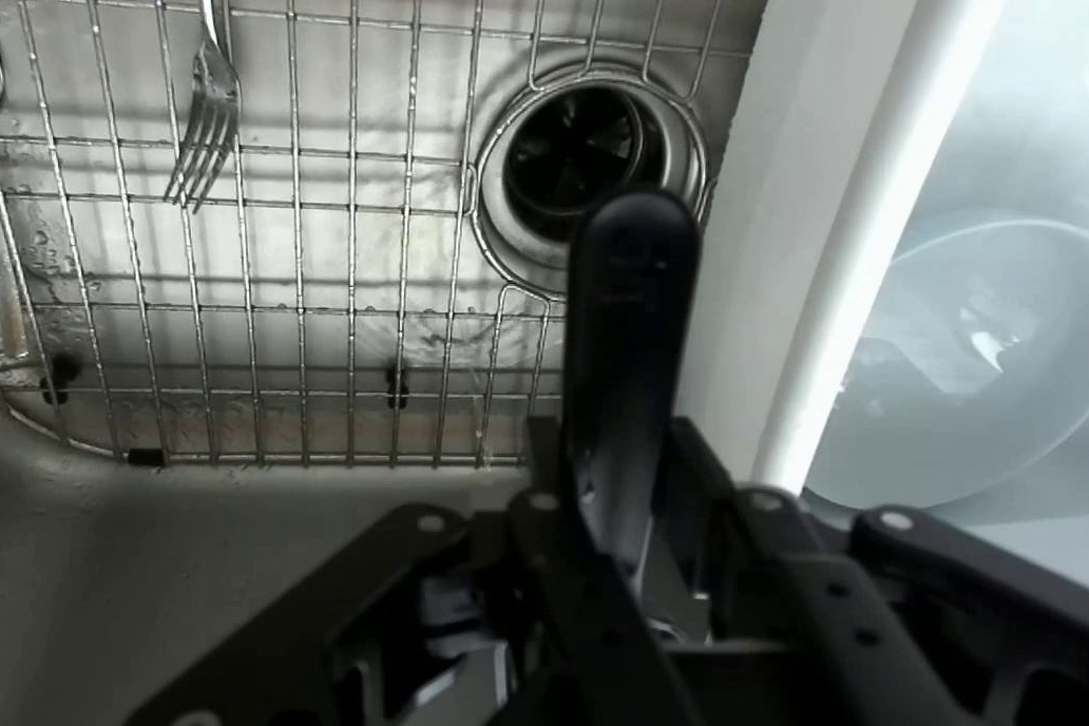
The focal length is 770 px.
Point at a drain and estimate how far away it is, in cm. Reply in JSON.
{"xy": [575, 148], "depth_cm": 42.2}
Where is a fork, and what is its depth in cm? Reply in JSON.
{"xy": [210, 116], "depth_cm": 35.8}
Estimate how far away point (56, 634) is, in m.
0.373
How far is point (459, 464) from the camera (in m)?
0.495
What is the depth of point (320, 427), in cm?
47.1
